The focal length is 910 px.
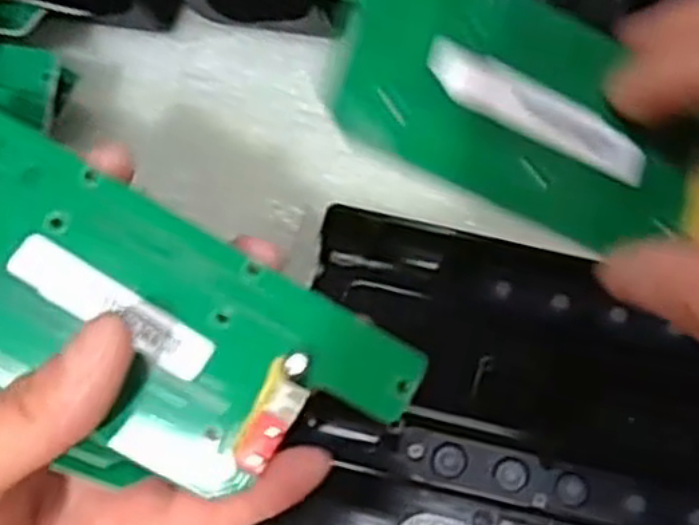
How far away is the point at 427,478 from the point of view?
12.18 inches

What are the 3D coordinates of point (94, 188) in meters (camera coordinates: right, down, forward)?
(-0.060, -0.017, 0.223)

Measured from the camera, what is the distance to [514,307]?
0.339 metres

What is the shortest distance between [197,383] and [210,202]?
16.3 centimetres

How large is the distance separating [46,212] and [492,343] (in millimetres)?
178

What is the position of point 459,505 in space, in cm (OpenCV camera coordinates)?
(3.8, 8.4, 30.6)

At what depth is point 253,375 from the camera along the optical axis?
0.696ft

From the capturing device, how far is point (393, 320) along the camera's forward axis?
13.41 inches

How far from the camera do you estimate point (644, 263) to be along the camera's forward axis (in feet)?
0.600

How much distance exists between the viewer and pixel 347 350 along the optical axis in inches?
8.57

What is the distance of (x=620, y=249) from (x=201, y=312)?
0.317 ft

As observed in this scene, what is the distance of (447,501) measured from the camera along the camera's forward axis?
0.307 meters

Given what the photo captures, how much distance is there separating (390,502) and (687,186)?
0.158 m

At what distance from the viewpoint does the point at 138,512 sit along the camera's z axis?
0.217 metres

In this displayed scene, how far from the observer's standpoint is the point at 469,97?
19.8 cm

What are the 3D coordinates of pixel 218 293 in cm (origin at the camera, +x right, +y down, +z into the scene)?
(-3.1, 0.8, 21.8)
